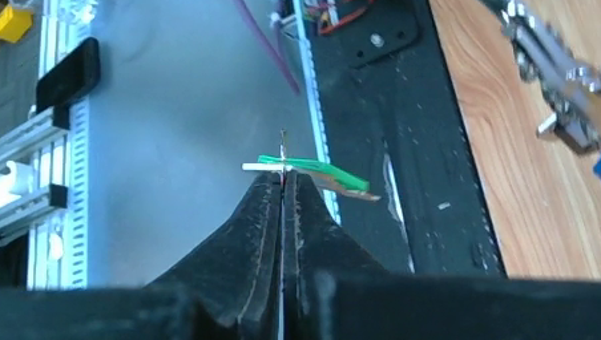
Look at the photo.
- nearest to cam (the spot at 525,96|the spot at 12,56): the spot at 525,96
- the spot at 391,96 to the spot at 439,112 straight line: 0.046m
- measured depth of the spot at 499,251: 0.412m
